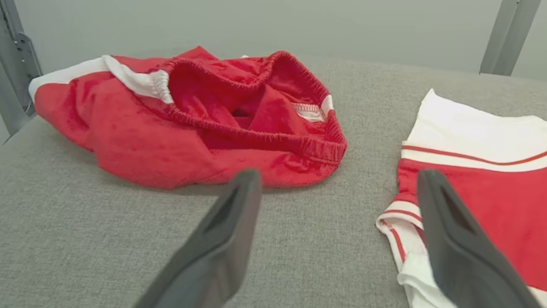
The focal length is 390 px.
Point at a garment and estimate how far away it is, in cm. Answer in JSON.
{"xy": [192, 117], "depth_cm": 28.1}
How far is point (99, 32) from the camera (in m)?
0.806
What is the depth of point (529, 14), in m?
0.764
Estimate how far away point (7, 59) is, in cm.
74.4
